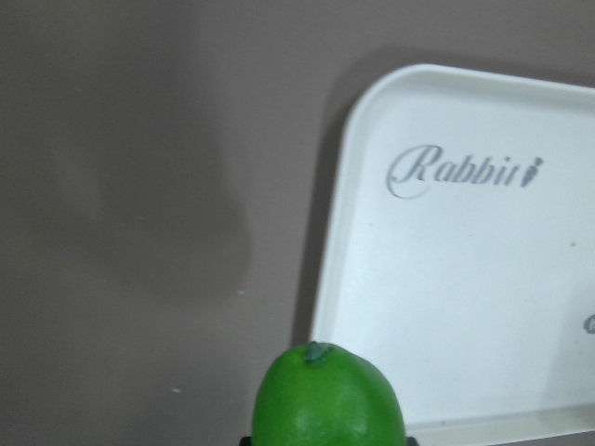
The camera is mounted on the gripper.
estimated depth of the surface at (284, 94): 0.18 m
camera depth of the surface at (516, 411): 0.29 m
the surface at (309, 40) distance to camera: 0.18 m
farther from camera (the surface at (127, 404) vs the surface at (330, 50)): The surface at (127, 404)
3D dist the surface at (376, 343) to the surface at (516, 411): 0.13 m
